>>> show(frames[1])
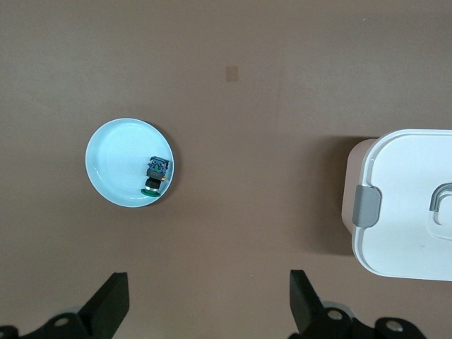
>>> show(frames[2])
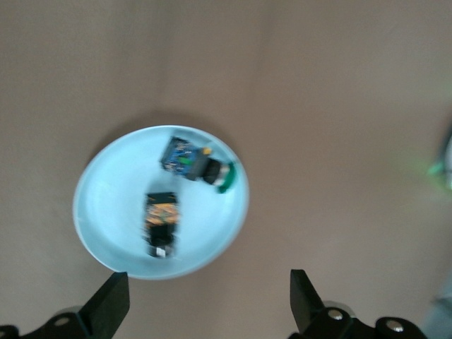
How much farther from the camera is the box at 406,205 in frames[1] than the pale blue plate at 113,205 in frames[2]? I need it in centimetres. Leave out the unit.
12
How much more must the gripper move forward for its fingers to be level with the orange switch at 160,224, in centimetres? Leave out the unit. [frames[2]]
13
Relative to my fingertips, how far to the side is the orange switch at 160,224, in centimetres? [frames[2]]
6 to the left
